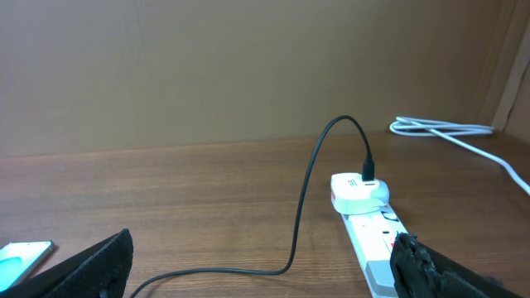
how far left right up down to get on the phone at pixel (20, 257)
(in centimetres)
30.7 to the left and 19.3 down
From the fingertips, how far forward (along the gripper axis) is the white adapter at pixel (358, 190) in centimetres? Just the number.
21.0
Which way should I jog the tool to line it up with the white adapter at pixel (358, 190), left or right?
right
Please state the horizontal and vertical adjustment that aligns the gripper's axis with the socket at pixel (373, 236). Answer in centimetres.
12.6 to the right and 14.7 down
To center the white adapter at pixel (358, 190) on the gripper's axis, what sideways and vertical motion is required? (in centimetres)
11.8 to the right and 11.5 down
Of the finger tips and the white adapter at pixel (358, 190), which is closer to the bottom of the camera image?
the finger tips
